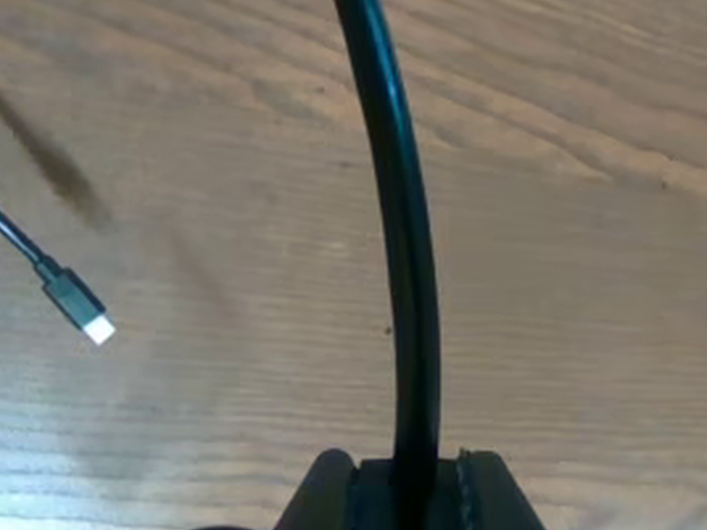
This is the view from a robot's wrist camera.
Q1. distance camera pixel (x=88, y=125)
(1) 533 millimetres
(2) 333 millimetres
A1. 2

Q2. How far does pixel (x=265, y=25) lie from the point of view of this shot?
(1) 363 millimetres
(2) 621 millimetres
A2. 1

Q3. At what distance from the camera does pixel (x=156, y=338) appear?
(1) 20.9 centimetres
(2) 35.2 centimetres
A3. 2

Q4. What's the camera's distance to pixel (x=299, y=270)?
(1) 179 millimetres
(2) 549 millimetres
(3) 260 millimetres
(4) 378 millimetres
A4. 4

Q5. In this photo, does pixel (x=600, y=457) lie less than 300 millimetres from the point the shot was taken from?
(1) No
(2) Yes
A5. 1

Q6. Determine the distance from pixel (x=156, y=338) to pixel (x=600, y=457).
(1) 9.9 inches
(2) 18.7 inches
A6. 1

